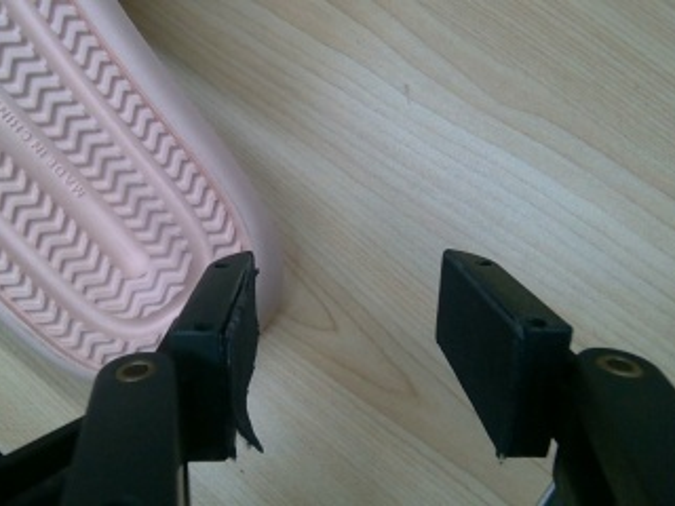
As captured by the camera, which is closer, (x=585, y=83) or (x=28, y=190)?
(x=28, y=190)

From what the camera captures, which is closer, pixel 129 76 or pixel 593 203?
pixel 129 76

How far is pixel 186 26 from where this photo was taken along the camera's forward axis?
0.682ft

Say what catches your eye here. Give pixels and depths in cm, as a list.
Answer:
- zigzag tread (43, 180): 14.1 cm

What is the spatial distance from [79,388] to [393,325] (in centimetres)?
12.8

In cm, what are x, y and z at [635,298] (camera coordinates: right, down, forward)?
(12.1, 1.8, 19.3)

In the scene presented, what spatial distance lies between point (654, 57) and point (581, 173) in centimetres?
6.7

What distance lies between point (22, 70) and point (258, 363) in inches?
5.03

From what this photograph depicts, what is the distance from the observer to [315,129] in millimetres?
201

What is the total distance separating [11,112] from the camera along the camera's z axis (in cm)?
13.6

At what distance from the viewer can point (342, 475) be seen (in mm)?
176

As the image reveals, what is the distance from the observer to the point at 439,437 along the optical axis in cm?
18.0

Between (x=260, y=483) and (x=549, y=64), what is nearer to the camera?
(x=260, y=483)

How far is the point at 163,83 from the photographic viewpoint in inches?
5.47

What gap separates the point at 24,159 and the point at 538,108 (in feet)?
0.66

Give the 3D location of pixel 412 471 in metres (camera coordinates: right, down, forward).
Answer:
(0.028, 0.084, 0.177)

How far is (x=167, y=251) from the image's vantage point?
15.0 centimetres

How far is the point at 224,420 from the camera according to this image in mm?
74
